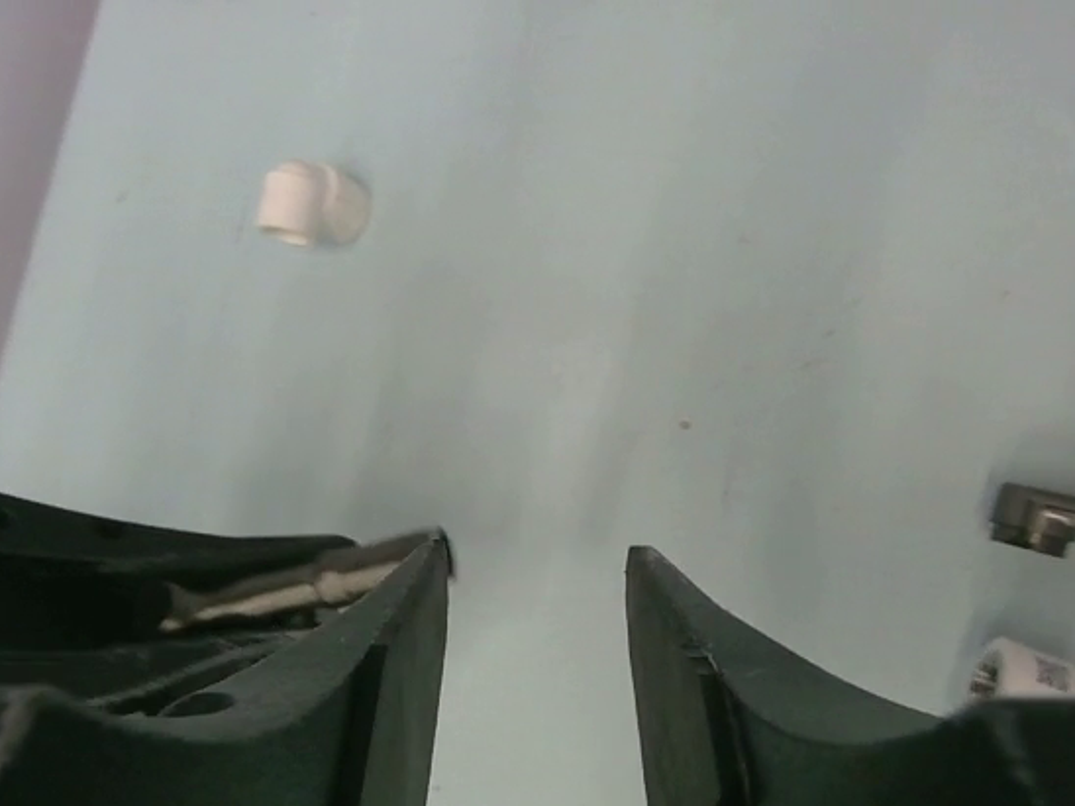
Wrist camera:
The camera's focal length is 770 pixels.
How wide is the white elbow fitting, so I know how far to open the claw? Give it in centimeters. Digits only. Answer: 5.9
